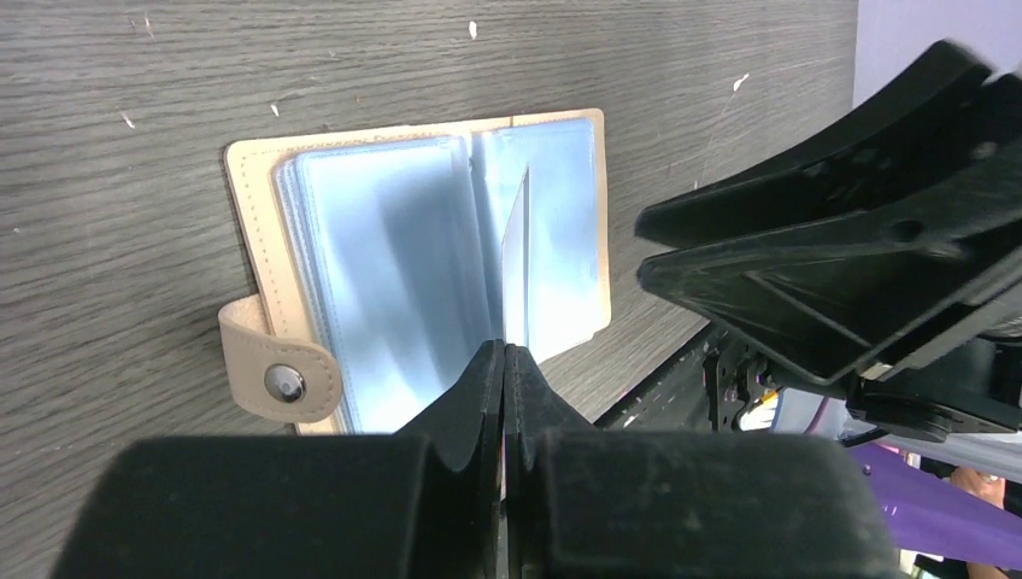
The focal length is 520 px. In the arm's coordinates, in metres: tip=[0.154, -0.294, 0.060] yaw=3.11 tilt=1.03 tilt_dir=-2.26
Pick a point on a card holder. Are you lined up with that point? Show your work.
Card holder: pixel (377, 208)
Going straight down, the gripper lands at: (415, 334)
Error right in the picture ~ -0.014 m
Error up in the picture ~ 0.043 m
Picture right, in the arm's axes = (cos(yaw), sin(yaw)) = (cos(3.11), sin(3.11)) = (-1.000, 0.032)
Picture up, in the arm's axes = (-sin(yaw), cos(yaw)) = (-0.032, -1.000)
Move = error right * picture right + error up * picture up = -0.014 * (-1.000, 0.032) + 0.043 * (-0.032, -1.000) = (0.013, -0.043) m
New position = tip + move = (0.154, -0.294) + (0.013, -0.043) = (0.167, -0.337) m
Distance to move = sqrt(0.013**2 + (-0.043)**2) = 0.045 m
Lined up (within 0.02 m)? 0.045 >= 0.02, so no
